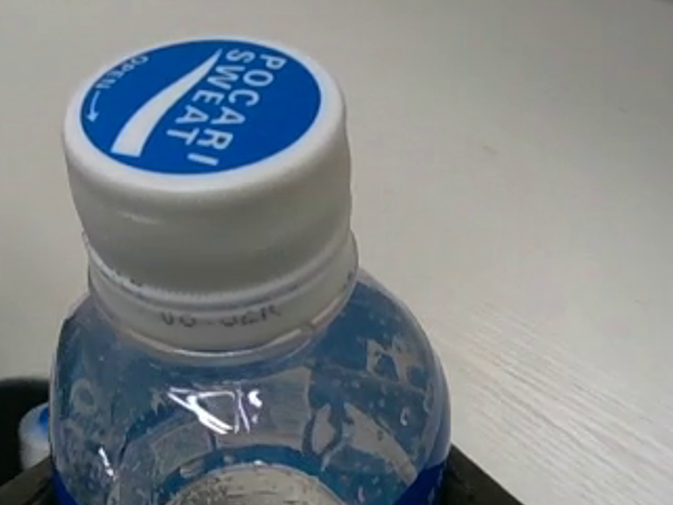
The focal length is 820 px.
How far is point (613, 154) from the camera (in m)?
0.572
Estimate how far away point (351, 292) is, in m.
0.110
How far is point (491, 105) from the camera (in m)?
0.607
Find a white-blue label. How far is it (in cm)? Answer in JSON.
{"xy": [196, 107], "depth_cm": 9.2}
